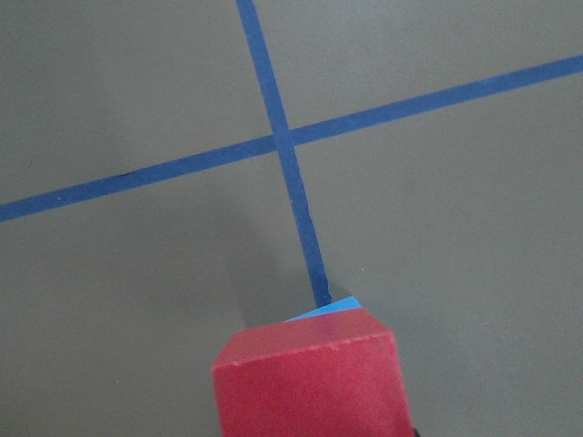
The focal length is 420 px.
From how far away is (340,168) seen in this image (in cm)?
24.7

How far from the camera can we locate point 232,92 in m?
0.247

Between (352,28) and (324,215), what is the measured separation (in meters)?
0.110

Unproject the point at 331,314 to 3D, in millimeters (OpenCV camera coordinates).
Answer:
(16, 39, 173)

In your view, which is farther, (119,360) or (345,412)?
(119,360)

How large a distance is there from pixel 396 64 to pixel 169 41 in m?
0.133

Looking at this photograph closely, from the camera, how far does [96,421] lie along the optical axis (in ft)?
0.819

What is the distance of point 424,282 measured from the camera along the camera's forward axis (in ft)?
0.814

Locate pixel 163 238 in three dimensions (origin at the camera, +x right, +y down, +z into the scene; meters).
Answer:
(-0.075, 0.011, 0.248)

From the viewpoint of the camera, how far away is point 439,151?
24.7cm

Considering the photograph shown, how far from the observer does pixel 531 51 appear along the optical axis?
246mm

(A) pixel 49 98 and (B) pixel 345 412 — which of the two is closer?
(B) pixel 345 412

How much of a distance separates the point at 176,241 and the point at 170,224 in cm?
1.1

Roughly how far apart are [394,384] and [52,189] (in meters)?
0.220

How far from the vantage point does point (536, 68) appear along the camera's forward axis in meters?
0.246

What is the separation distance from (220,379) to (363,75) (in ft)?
0.616

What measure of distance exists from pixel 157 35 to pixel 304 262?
159 millimetres

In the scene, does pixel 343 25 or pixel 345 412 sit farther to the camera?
pixel 343 25

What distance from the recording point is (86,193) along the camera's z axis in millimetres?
248

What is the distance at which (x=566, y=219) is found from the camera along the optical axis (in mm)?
247

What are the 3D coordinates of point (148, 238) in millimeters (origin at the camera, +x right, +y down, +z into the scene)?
(-84, 11, 248)
